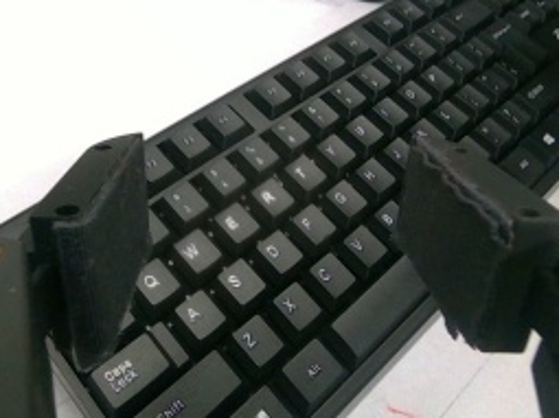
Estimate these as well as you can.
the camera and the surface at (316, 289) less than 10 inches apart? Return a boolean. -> true
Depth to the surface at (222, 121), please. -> It's roughly 8.0 inches from the lens.
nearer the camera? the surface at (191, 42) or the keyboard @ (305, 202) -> The keyboard @ (305, 202) is in front.
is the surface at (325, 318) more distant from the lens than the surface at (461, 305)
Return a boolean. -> true
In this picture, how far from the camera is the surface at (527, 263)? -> Around 3.2 inches.
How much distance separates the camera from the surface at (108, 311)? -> I'd say 3.3 inches.
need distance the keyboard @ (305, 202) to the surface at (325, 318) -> About 1.9 inches.
